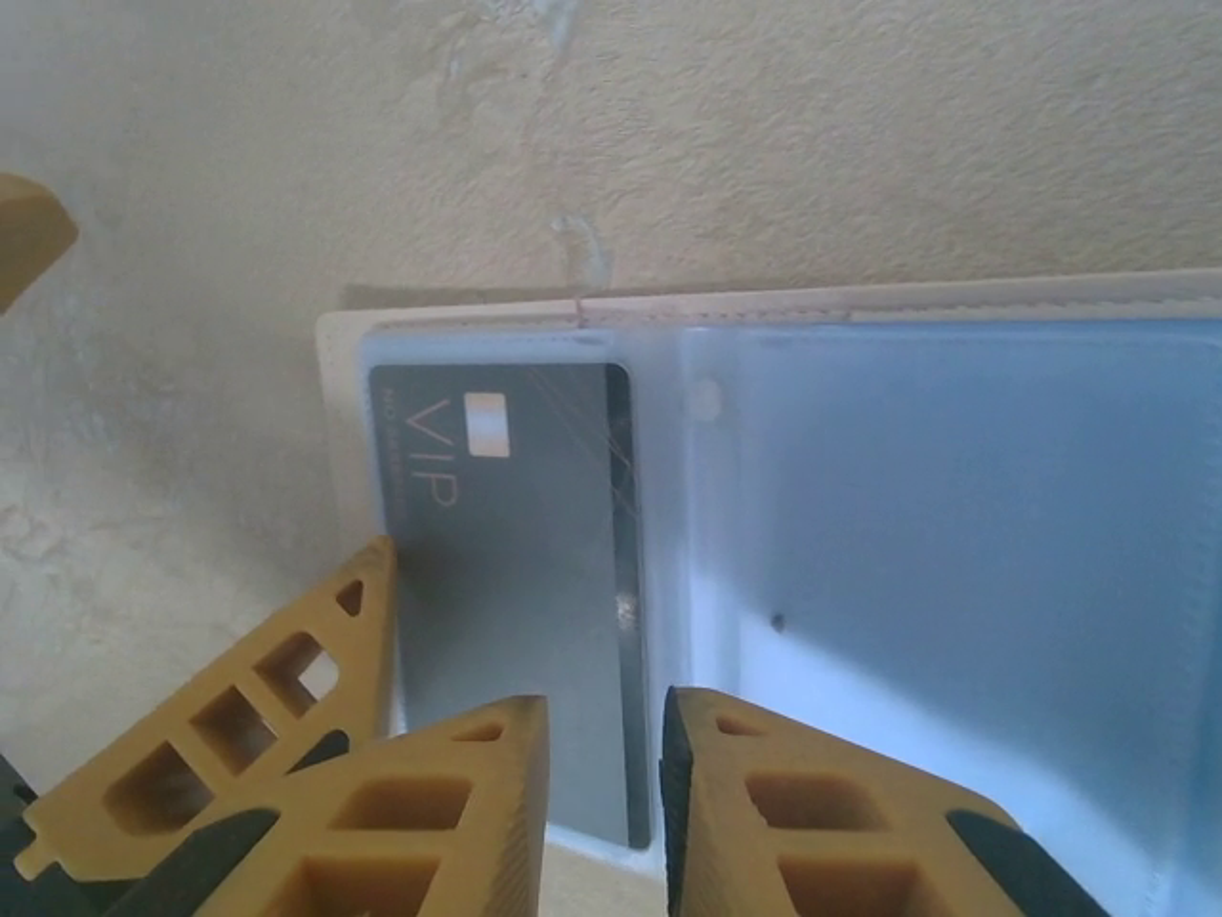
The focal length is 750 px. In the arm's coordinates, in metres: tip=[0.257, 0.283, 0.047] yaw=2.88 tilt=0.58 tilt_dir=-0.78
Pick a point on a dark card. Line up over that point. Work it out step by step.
Dark card: at (506, 575)
Going straight down, the gripper lands at: (708, 633)
Offset right in the image ≈ -0.037 m
Offset up in the image ≈ 0.004 m
Image right, in the arm's axes = (cos(yaw), sin(yaw)) = (cos(2.88), sin(2.88)) = (-0.966, 0.259)
Image up, in the arm's axes = (-sin(yaw), cos(yaw)) = (-0.259, -0.966)
Move = offset right * image right + offset up * image up = -0.037 * (-0.966, 0.259) + 0.004 * (-0.259, -0.966) = (0.035, -0.013) m
Goal = tip + move = (0.257, 0.283) + (0.035, -0.013) = (0.292, 0.270) m
Length of the move = sqrt(0.035^2 + (-0.013)^2) = 0.037 m
Lined up already (within 0.02 m)? 0.037 >= 0.02, so no
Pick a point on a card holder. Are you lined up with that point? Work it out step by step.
Card holder: at (917, 537)
Going straight down, the gripper lands at: (708, 633)
Offset right in the image ≈ 0.030 m
Offset up in the image ≈ 0.020 m
Image right, in the arm's axes = (cos(yaw), sin(yaw)) = (cos(2.88), sin(2.88)) = (-0.966, 0.259)
Image up, in the arm's axes = (-sin(yaw), cos(yaw)) = (-0.259, -0.966)
Move = offset right * image right + offset up * image up = 0.030 * (-0.966, 0.259) + 0.020 * (-0.259, -0.966) = (-0.034, -0.012) m
Goal = tip + move = (0.257, 0.283) + (-0.034, -0.012) = (0.223, 0.271) m
Length of the move = sqrt((-0.034)^2 + (-0.012)^2) = 0.036 m
Lined up (within 0.02 m)? 0.036 >= 0.02, so no
